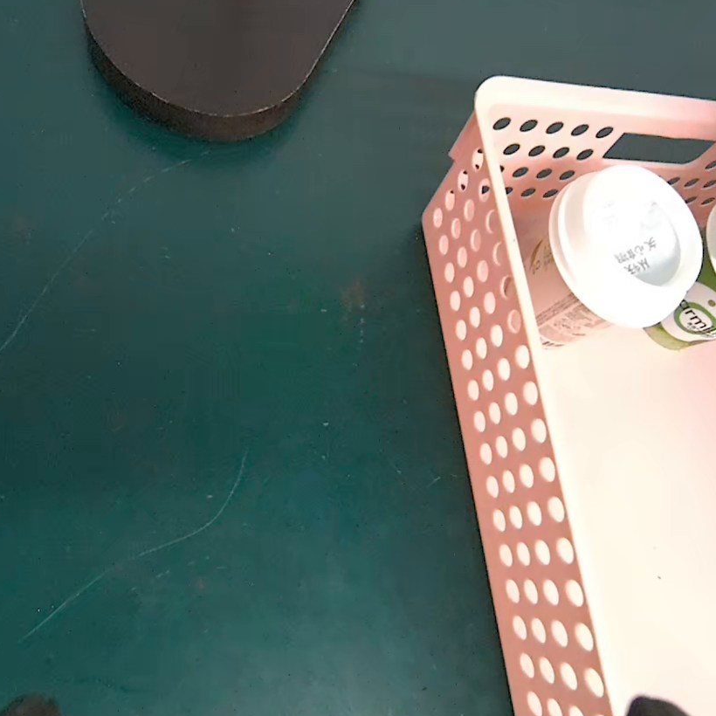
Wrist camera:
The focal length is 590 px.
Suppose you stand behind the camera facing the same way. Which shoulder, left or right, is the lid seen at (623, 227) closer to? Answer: Right.
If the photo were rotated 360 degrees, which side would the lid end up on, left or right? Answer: Right.
